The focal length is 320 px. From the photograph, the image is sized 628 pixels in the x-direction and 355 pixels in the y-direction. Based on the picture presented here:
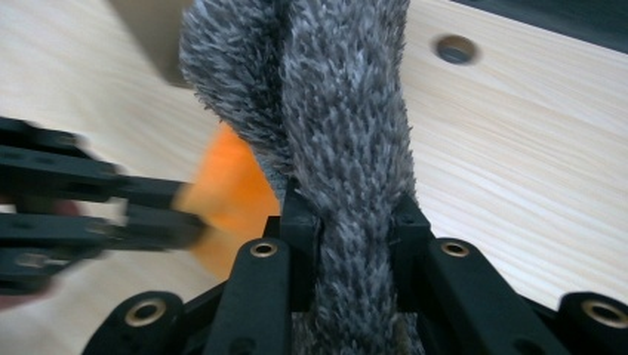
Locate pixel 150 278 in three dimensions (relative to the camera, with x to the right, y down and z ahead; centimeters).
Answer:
(-11.7, 7.2, 23.0)

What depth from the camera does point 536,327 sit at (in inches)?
1.94

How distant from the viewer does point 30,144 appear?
0.459 feet

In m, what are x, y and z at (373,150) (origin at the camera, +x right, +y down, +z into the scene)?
(0.014, -0.007, 0.075)

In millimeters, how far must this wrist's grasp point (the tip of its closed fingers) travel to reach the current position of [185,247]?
85

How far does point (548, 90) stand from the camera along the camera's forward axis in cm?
31.6

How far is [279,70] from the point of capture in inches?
3.17

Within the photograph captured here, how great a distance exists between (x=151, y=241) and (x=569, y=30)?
46.4 cm

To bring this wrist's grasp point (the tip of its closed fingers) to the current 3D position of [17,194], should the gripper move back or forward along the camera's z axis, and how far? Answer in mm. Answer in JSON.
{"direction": "forward", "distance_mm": 23}

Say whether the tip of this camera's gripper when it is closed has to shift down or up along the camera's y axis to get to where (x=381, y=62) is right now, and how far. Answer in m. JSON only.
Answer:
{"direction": "up", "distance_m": 0.035}

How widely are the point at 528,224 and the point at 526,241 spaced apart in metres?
0.015

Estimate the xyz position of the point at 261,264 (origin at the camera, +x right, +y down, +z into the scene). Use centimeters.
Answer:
(-1.1, 1.8, 6.8)

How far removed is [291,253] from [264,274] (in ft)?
0.034

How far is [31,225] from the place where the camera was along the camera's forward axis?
0.388 feet

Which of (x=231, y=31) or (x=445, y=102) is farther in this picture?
(x=445, y=102)

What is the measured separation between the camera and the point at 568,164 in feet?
0.905

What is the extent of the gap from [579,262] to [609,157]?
111 mm

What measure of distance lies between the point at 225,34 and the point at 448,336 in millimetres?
81

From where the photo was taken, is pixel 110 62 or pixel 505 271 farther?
pixel 110 62

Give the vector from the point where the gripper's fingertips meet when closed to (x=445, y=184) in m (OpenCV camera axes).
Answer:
(0.101, -0.004, 0.155)

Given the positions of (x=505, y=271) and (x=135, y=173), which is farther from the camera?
(x=135, y=173)

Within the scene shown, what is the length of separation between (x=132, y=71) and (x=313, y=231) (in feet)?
1.127

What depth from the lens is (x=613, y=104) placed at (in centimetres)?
30.8

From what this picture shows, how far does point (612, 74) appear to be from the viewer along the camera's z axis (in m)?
0.326

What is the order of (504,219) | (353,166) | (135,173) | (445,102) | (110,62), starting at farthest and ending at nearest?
(110,62)
(445,102)
(135,173)
(504,219)
(353,166)

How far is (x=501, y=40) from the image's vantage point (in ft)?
1.154

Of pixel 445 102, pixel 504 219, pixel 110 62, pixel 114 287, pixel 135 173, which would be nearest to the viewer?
pixel 114 287
